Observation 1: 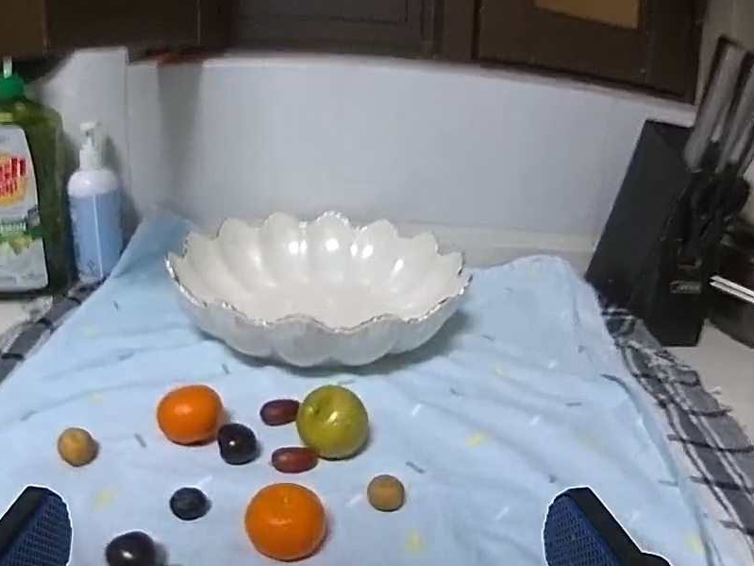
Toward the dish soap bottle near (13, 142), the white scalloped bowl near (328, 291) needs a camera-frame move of 13 in left, 6 in up and 4 in back.
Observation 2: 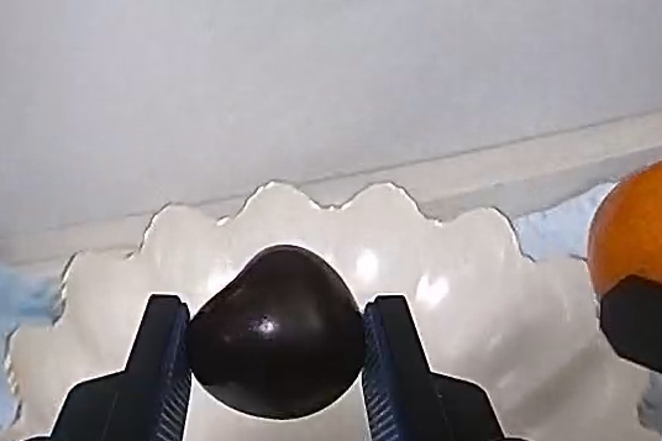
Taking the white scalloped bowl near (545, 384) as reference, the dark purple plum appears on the left side in the photo.
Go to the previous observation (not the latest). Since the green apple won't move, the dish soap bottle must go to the right in the image to meet it.
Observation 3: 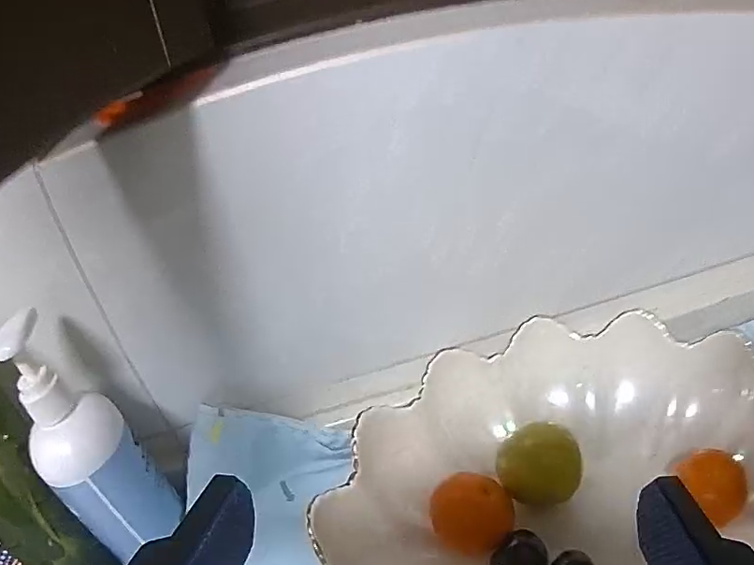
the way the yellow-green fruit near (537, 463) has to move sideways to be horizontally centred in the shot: left.
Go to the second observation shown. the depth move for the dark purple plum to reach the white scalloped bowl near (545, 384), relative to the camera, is farther
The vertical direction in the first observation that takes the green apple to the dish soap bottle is up.
